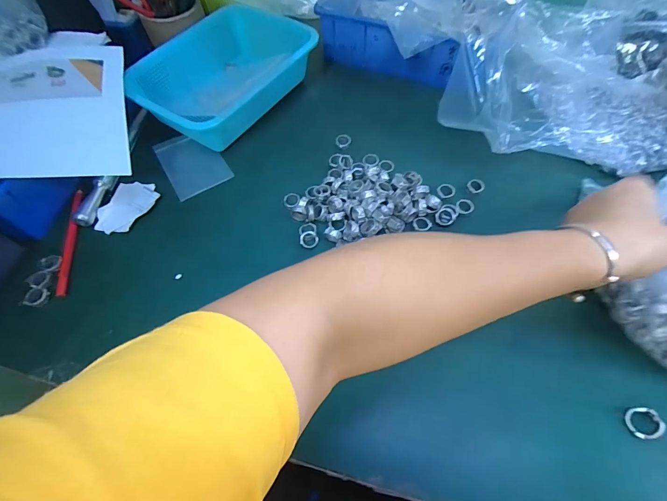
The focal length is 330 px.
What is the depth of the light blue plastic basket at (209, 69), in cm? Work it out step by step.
Edge pixels: (165, 124), (286, 17)
Physical size: about 25.5 cm
Apparent size = sqrt((286 - 165)^2 + (124 - 17)^2) = 162 px
Depth = focal length * physical size / apparent size = 330 * 25.5 / 162 = 51.9 cm
